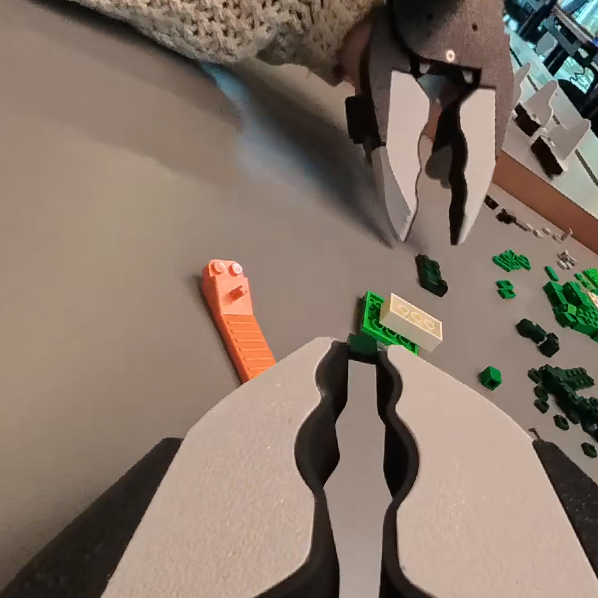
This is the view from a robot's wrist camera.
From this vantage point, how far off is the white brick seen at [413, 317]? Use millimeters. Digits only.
271
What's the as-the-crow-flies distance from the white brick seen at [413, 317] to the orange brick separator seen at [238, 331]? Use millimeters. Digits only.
98
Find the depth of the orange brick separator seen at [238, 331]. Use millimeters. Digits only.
216
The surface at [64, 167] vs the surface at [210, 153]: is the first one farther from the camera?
nope
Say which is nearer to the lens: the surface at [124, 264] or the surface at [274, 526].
surface at [274, 526]
